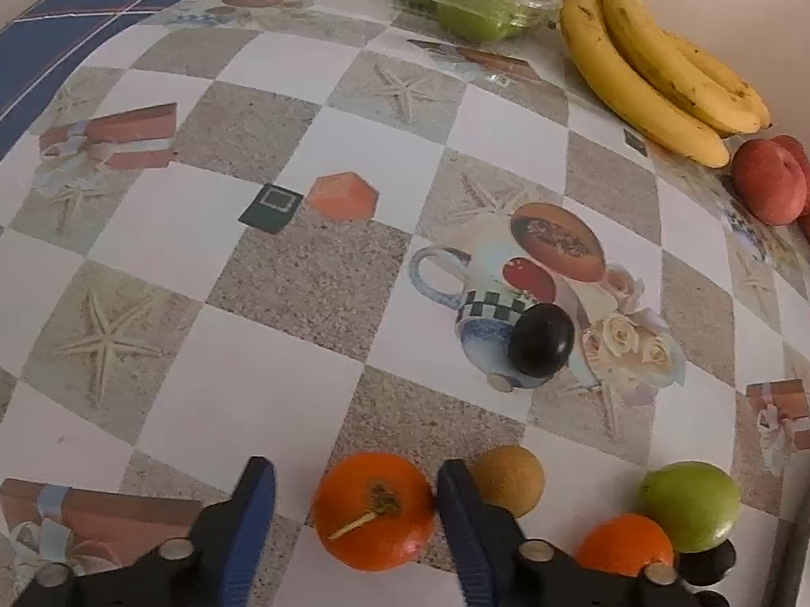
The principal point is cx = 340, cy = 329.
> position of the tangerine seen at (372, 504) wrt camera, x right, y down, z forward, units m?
(0.006, 0.041, 0.112)
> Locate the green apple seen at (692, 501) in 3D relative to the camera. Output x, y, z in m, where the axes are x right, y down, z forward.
(0.127, 0.055, 0.116)
